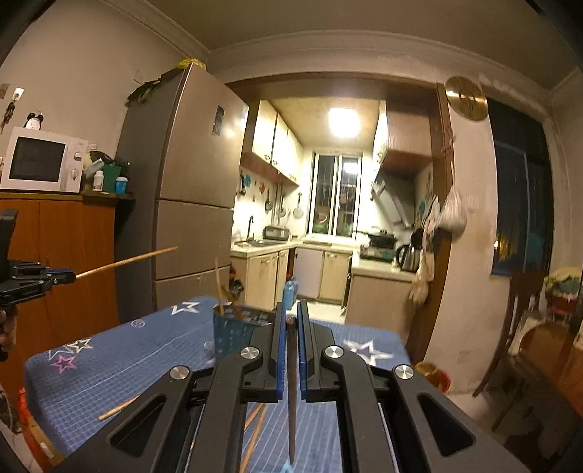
**Question:** quick q: the spot at (285, 94) under 1.2 metres from the cam?
**Answer:** No

**Question:** How far is the spot at (227, 199) away from the spot at (406, 306)?
**Answer:** 1.40 metres

**Question:** How far away does the spot at (219, 383) sit from the point where this was shot?
**Answer:** 0.06 metres

**Question:** Which is closer: the spot at (164, 368), the spot at (348, 235)?
**Answer:** The spot at (164, 368)

**Question:** How far back from the lens is the spot at (227, 199)?
**Answer:** 1.29 metres

**Question:** How far is the spot at (285, 94) to the spot at (348, 235)?
**Answer:** 2.44 metres

**Question:** What is the depth value of the spot at (410, 224)?
**Answer:** 1.98 metres

**Question:** Give me the direct distance from the spot at (164, 368) to the spot at (219, 383).
**Answer:** 0.46 metres

